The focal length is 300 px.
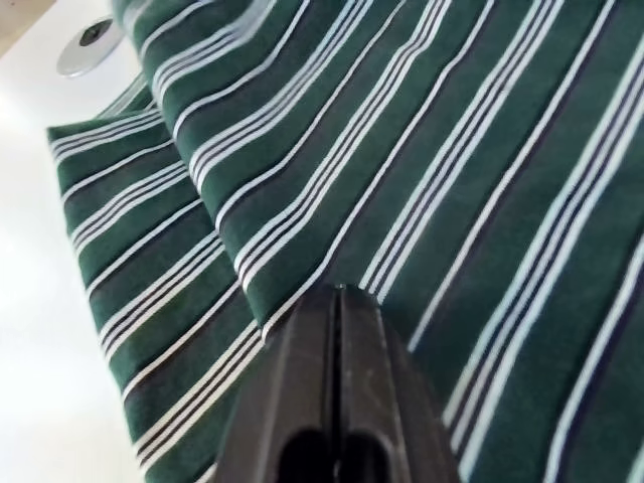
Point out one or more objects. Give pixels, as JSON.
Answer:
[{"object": "disc", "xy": [90, 32]}]

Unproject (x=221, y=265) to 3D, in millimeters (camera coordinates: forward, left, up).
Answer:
(104, 36, -1)

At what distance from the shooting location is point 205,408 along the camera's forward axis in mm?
86

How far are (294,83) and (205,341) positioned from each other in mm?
102

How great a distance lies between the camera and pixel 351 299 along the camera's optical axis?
73 millimetres

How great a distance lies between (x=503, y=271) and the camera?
0.07 metres

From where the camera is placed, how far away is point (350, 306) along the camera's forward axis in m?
0.07

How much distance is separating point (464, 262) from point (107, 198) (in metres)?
0.13

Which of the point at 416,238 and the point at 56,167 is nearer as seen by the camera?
the point at 416,238

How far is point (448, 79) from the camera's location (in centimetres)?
10.3

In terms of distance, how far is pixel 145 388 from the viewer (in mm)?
89

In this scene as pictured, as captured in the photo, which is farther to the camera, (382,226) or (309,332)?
(382,226)

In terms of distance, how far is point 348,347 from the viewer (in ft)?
0.20

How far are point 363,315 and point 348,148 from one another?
0.210 feet

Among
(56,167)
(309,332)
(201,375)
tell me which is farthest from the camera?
(56,167)

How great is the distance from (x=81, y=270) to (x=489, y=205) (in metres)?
0.13

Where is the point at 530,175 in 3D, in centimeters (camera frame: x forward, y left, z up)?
(8.1, -5.4, 2.3)

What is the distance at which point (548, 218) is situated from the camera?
76 mm
